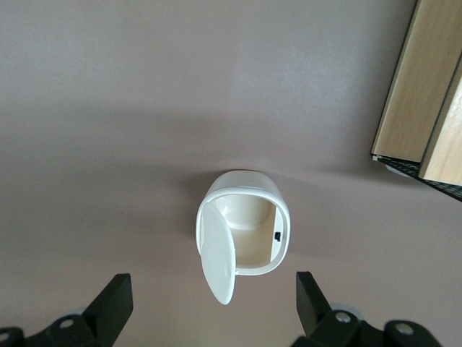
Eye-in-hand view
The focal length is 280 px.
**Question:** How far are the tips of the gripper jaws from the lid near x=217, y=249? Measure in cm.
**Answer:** My estimate: 20.8 centimetres.

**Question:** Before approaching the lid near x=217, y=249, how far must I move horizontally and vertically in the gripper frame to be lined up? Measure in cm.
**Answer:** Move the gripper 1.3 centimetres left and 6.9 centimetres down.

